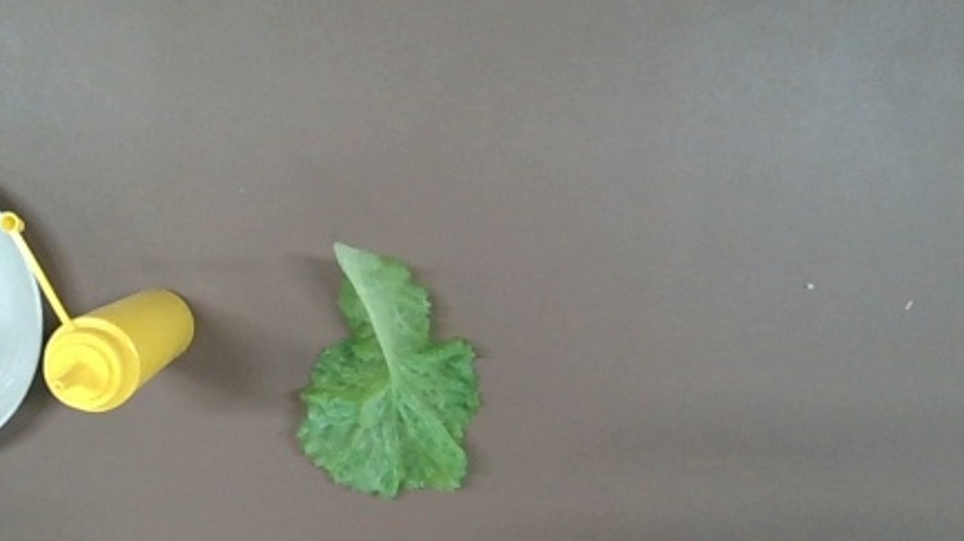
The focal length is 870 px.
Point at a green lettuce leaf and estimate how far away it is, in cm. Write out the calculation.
Position in the image: (388, 390)
Edges: (370, 492), (419, 282)
Size in the image = √((419 − 370)² + (492 − 282)²) = 216 px
Physical size ≈ 14.1 cm
Depth = focal length × physical size ÷ size in the image = 870 × 14.1 ÷ 216 = 56.8 cm
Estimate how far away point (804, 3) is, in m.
0.507
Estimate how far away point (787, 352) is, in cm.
55.0
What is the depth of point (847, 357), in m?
0.549
